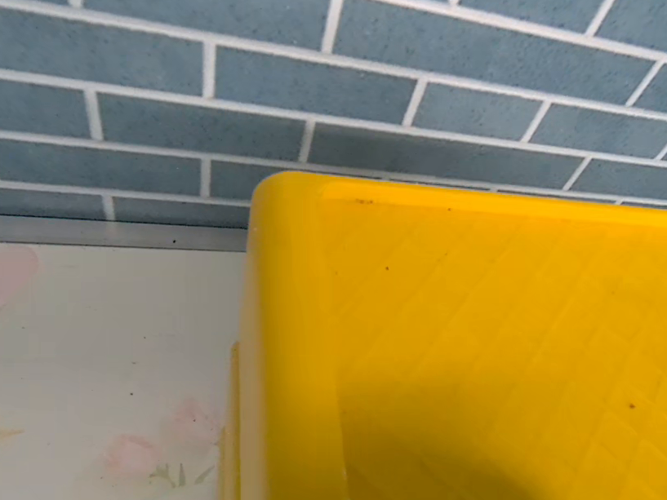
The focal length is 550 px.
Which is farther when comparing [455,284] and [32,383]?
[32,383]

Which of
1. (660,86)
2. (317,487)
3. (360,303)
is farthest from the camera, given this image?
(660,86)

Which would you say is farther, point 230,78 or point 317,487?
point 230,78

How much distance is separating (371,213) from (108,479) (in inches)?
9.45

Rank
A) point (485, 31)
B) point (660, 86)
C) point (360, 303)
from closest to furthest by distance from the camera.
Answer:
point (360, 303) < point (485, 31) < point (660, 86)

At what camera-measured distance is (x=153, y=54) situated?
317 millimetres

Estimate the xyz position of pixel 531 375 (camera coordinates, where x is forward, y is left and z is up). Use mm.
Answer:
(119, -45, -27)

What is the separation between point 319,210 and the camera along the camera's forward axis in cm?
13.2

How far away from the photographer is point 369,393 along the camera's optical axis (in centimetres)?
10.9

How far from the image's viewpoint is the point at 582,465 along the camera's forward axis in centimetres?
10.8

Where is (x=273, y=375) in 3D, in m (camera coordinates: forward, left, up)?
(0.109, 0.011, -0.023)

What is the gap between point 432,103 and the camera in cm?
35.7

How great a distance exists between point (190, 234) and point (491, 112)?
227 mm

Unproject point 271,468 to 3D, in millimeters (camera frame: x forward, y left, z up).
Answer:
(101, 11, -38)

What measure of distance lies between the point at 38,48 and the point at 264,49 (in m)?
0.11

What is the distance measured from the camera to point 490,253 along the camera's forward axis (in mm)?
136

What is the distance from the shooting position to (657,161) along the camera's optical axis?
42.5cm

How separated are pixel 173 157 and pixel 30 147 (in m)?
0.08

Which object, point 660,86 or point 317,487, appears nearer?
point 317,487

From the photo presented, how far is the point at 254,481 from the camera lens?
0.361 ft

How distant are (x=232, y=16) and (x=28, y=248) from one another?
186mm

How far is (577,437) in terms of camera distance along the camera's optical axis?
0.367 ft

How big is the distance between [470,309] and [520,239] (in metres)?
0.03
